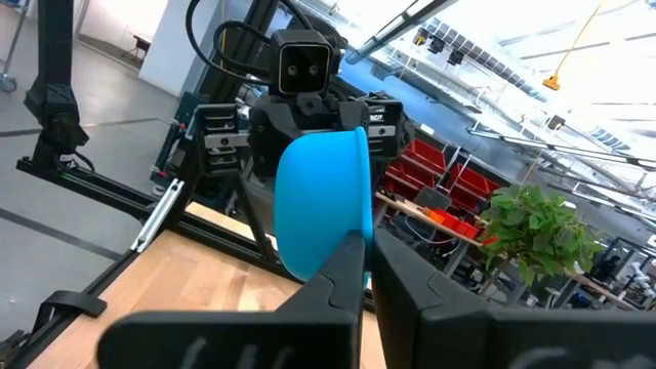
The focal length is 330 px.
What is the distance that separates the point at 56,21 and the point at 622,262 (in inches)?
231.62

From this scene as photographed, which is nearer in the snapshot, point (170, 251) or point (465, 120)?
point (170, 251)

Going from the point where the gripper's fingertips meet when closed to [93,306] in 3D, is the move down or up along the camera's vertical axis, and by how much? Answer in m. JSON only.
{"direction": "down", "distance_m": 0.130}

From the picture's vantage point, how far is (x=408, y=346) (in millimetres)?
64

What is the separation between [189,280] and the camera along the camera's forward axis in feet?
1.811

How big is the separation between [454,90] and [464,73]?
0.269 meters

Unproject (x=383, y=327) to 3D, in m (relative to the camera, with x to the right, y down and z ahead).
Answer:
(0.013, 0.034, 0.081)

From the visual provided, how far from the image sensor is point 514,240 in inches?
24.59

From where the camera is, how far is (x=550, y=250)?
1.934 ft

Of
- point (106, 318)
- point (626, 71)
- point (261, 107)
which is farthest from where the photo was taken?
point (626, 71)

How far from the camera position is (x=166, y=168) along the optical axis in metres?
2.585

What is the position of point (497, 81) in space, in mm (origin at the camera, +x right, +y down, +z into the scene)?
(2371, -1486, 4658)

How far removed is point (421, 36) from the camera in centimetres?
459.6

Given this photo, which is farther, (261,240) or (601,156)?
(601,156)

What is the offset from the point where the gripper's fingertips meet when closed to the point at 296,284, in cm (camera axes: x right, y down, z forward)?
(-8.0, 19.0, 60.2)

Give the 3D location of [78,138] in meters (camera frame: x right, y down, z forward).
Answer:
(-0.487, -0.093, 0.640)

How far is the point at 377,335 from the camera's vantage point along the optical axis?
2.219 ft

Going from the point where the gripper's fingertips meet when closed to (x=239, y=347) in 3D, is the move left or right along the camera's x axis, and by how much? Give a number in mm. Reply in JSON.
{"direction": "left", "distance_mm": 20}

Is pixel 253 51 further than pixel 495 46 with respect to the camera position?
No

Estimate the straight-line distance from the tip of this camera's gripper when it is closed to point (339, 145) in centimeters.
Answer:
3.5

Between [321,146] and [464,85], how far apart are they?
17.066 ft

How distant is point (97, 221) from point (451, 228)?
10.228 feet

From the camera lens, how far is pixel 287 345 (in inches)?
1.41

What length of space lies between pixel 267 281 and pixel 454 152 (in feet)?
15.265

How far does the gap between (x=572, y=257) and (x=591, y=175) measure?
5.395m

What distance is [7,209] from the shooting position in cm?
172.5

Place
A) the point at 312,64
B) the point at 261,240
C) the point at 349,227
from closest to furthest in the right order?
1. the point at 349,227
2. the point at 312,64
3. the point at 261,240
